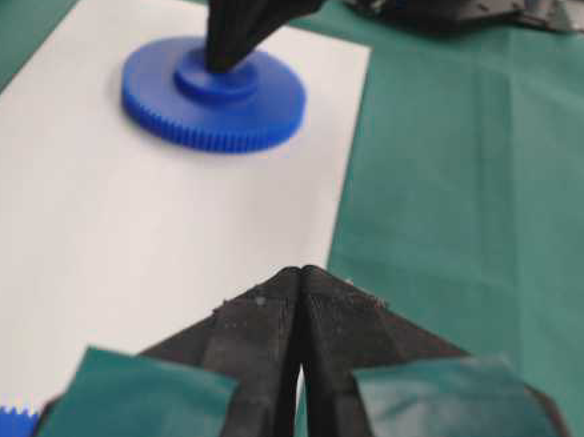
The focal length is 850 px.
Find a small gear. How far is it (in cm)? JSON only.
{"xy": [246, 108], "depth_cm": 53.3}
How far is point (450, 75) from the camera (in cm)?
65.2
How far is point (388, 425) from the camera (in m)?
0.081
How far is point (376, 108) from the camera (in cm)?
59.4
